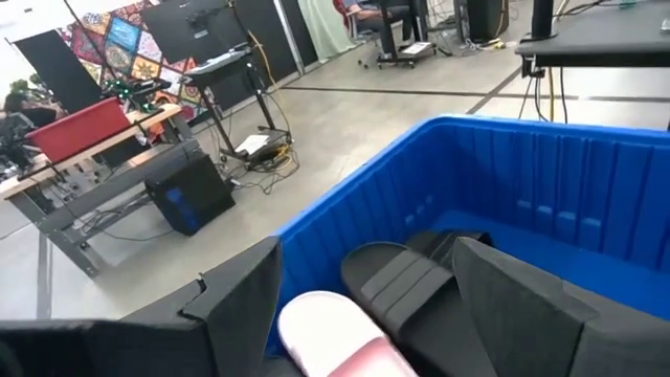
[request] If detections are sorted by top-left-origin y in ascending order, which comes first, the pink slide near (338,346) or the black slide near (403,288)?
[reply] The black slide
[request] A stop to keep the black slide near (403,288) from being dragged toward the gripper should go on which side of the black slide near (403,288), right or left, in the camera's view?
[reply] Left
